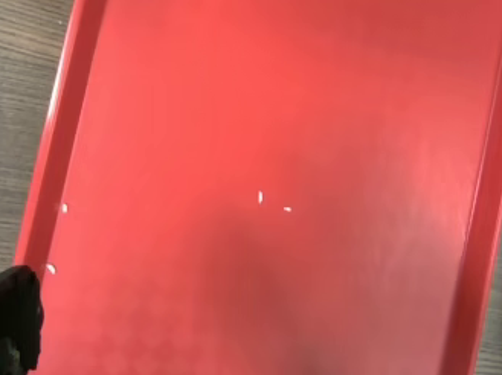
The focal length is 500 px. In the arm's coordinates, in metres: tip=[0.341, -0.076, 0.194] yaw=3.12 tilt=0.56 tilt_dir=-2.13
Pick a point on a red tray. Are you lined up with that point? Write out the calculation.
Red tray: pixel (278, 145)
Where the gripper would land: (174, 180)
Offset right in the image ≈ 0.063 m
Offset up in the image ≈ 0.020 m
Image right, in the arm's axes = (cos(yaw), sin(yaw)) = (cos(3.12), sin(3.12)) = (-1.000, 0.022)
Image up, in the arm's axes = (-sin(yaw), cos(yaw)) = (-0.022, -1.000)
Move = offset right × image right + offset up × image up = 0.063 × (-1.000, 0.022) + 0.020 × (-0.022, -1.000) = (-0.063, -0.019) m
Target = tip + move = (0.341, -0.076) + (-0.063, -0.019) = (0.278, -0.095) m
Distance to move = √((-0.063)² + (-0.019)²) = 0.066 m
Lined up (within 0.02 m)? 0.066 ≥ 0.02, so no
